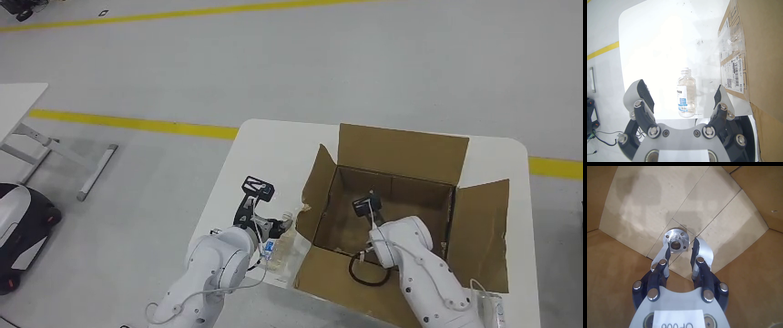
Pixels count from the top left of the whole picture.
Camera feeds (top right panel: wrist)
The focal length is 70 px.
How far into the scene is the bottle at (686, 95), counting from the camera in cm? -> 25.1
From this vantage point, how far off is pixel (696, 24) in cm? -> 29.2
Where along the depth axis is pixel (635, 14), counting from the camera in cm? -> 34.0
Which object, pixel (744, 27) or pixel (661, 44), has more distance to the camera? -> pixel (661, 44)
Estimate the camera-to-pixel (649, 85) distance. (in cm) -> 34.6
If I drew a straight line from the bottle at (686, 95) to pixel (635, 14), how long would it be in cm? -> 46.6
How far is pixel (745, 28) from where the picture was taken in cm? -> 11.6
